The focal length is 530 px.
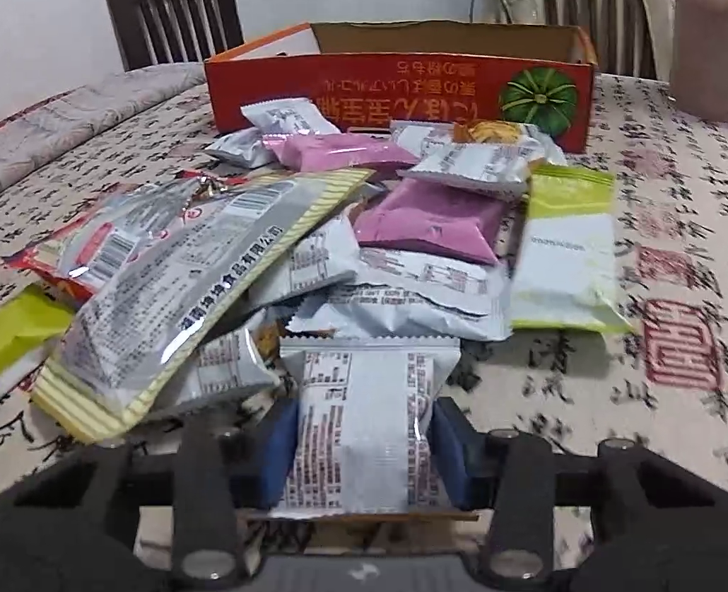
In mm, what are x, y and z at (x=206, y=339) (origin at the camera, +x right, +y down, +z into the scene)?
(-57, 16, 184)

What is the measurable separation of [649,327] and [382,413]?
5.41 inches

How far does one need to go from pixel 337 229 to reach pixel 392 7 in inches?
71.13

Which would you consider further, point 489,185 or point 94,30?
point 94,30

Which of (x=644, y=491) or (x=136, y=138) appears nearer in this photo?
(x=644, y=491)

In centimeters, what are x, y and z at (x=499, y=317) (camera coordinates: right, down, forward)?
(5.1, 0.8, 19.4)

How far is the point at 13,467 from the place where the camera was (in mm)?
164

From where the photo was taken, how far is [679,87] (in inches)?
17.57

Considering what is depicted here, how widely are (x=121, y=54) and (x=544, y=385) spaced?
107.6cm

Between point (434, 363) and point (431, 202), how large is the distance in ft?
0.424

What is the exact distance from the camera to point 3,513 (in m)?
0.056

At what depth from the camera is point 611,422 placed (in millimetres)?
166

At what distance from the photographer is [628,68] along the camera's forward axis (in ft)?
3.646

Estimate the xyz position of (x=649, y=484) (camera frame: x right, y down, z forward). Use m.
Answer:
(0.049, 0.032, 0.076)

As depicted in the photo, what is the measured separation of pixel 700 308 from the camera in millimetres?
208

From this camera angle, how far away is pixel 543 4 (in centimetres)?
106.8

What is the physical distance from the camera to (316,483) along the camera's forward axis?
0.122 metres

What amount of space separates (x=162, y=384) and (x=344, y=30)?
541mm

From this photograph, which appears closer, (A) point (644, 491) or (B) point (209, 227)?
(A) point (644, 491)

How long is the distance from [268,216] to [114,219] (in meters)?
0.100

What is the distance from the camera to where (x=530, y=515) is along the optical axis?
0.067m

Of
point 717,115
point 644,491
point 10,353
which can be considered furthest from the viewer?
point 717,115

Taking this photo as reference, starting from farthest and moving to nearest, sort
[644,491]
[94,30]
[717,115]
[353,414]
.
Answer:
[94,30] → [717,115] → [353,414] → [644,491]
